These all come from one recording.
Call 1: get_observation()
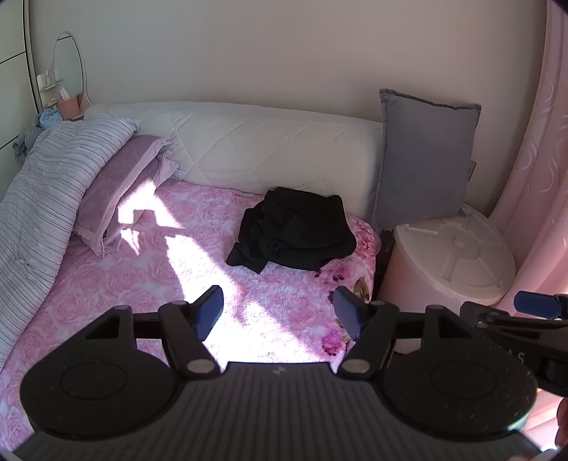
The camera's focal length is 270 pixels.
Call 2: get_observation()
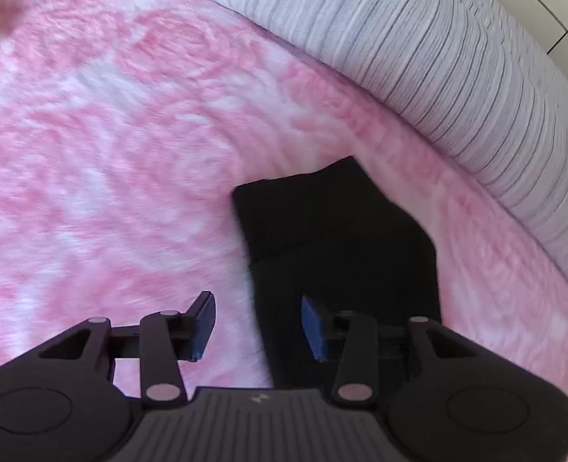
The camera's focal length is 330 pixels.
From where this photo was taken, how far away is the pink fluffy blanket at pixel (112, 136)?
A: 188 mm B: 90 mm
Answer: A
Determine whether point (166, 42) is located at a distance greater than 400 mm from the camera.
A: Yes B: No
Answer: B
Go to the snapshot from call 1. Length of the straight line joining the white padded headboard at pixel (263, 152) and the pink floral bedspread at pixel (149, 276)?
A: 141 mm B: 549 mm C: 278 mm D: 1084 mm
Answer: B
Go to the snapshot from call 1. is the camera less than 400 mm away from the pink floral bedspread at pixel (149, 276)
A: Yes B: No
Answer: B
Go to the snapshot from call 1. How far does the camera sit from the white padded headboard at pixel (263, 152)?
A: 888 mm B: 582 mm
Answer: A
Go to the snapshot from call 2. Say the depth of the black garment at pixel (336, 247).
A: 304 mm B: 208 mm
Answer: B
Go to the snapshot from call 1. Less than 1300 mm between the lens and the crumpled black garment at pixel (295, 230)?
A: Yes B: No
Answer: A
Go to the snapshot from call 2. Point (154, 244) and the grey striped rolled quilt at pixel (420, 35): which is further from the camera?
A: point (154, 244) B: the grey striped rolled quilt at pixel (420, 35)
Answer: B
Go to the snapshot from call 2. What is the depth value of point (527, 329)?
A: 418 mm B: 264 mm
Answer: B
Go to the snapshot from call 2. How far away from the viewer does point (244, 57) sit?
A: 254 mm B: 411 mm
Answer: A
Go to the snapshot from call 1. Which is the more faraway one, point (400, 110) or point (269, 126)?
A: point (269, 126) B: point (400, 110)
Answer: A
